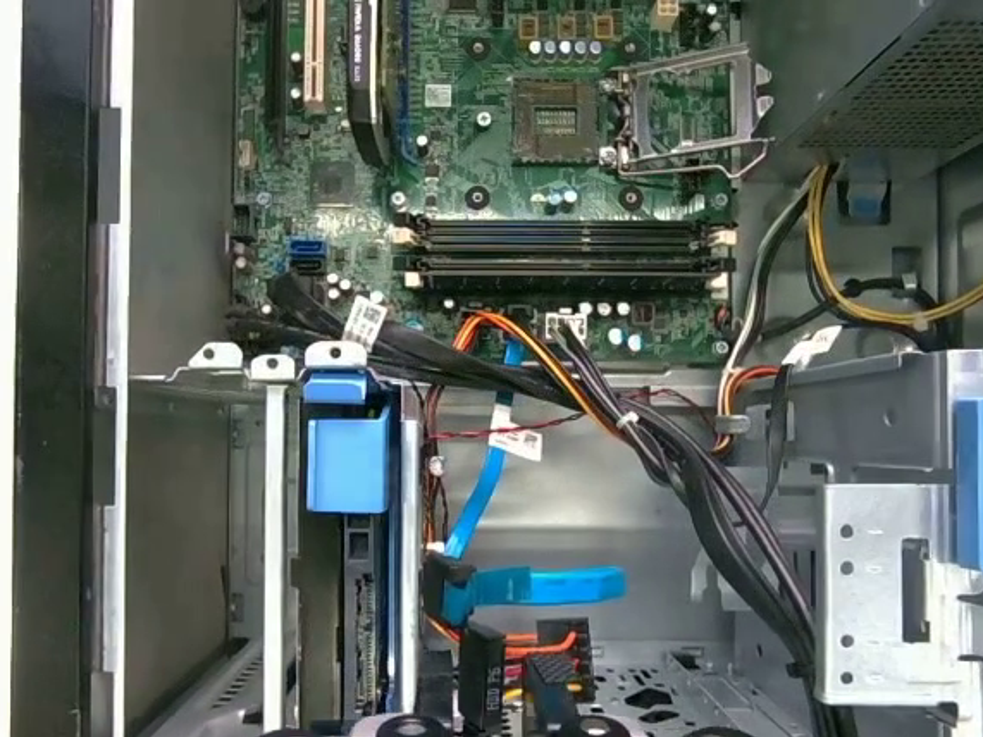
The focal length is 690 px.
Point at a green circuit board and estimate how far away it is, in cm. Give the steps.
Location: (591, 154)
Edges: (234, 182), (729, 182)
Span in pixels = 729 − 234 = 495 px
Actual span ≈ 24.3 cm
Depth = focal length × actual span / span in pixels = 690 × 24.3 / 495 = 33.9 cm
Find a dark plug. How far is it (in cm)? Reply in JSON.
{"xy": [486, 665], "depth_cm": 16.8}
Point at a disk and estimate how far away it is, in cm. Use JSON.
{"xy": [365, 636], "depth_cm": 19.8}
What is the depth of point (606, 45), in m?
0.336
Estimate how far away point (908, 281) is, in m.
0.337
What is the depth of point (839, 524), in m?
0.187
